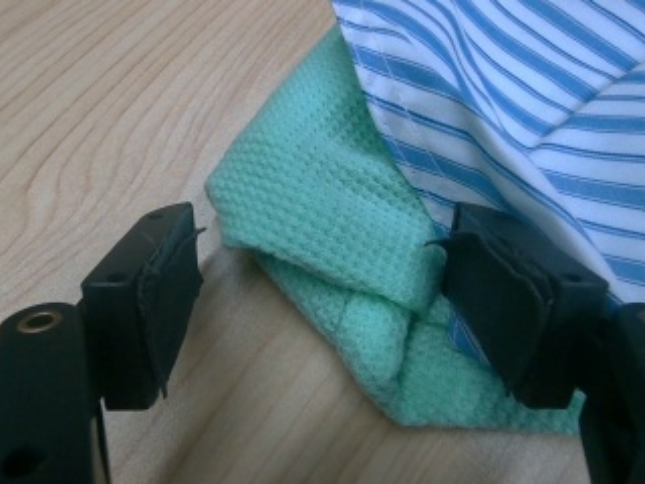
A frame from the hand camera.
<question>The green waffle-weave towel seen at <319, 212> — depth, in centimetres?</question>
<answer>~8.7 centimetres</answer>
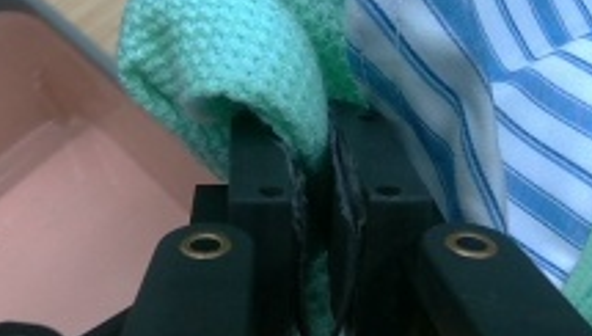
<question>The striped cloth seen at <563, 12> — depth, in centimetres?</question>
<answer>~11.8 centimetres</answer>
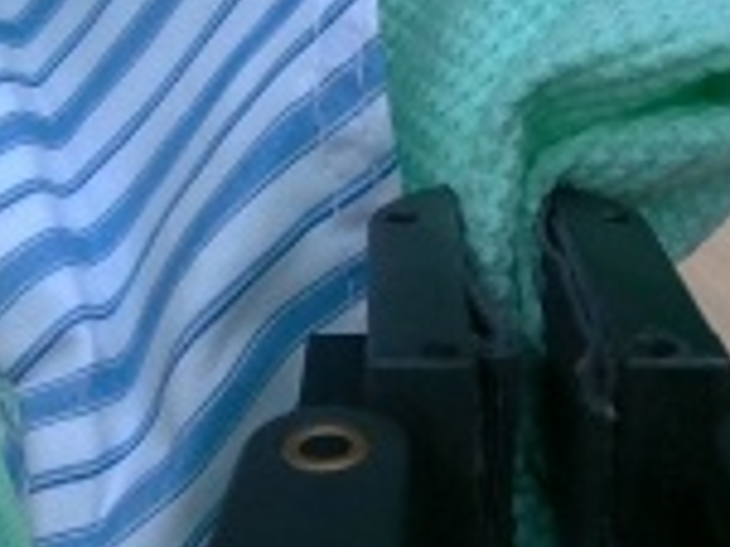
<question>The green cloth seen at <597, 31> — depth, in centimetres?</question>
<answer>~9.7 centimetres</answer>
